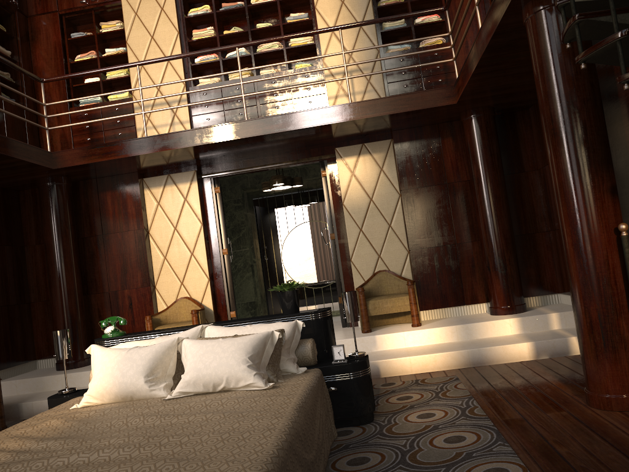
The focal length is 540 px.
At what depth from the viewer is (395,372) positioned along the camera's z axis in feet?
14.1

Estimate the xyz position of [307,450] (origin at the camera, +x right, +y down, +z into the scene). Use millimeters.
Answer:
(-28, 844, 2142)

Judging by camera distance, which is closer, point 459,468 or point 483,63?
point 459,468

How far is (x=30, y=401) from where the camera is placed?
466 cm

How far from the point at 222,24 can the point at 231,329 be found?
4.29 metres

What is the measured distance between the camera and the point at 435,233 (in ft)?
17.8

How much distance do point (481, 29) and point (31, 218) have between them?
4882 millimetres

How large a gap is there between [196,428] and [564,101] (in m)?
2.41

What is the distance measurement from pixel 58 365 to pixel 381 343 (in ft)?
10.5

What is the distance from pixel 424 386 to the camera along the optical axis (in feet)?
12.5

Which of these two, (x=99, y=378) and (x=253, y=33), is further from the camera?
(x=253, y=33)

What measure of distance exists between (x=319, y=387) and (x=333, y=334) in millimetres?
739

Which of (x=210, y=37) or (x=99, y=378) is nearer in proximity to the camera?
(x=99, y=378)

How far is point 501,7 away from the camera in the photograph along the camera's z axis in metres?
3.13

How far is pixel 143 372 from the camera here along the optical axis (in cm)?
271

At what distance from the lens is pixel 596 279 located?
2.80 m

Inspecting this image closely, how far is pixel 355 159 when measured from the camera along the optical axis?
5628 millimetres

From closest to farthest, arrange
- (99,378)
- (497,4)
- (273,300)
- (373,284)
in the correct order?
(99,378)
(497,4)
(373,284)
(273,300)

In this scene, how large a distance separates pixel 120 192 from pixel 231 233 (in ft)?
6.19

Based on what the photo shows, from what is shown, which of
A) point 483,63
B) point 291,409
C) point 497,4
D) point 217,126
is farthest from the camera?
point 217,126

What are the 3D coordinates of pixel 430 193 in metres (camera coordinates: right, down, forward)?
(1.16, -0.43, 5.44)

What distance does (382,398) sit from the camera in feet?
11.9

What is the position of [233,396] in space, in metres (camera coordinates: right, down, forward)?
(-0.38, 0.75, 2.56)
